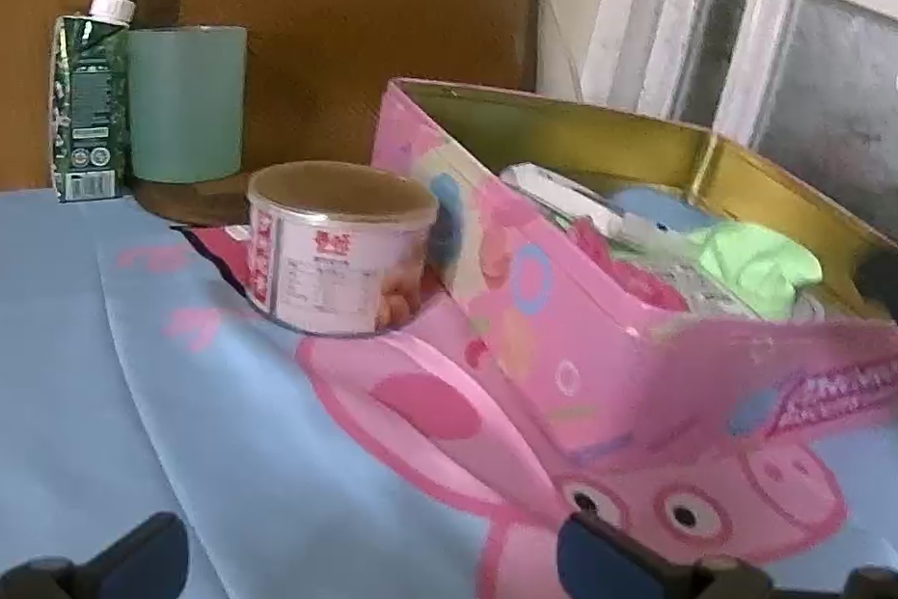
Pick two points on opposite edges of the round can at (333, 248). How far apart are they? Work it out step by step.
Physical size ≈ 7.7 cm
Edge pixels: (247, 246), (426, 252)
Apparent size = √((426 − 247)² + (252 − 246)²) = 179 px
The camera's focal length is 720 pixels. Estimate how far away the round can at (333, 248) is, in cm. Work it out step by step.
Distance from the camera = focal length × physical size ÷ apparent size = 720 × 7.7 ÷ 179 = 31.0 cm
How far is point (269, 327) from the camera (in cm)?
30.2
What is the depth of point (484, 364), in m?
0.301
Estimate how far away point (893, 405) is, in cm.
30.8
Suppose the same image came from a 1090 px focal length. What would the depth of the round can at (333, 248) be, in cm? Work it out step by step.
Distance from the camera = focal length × physical size ÷ apparent size = 1090 × 7.7 ÷ 179 = 46.9 cm
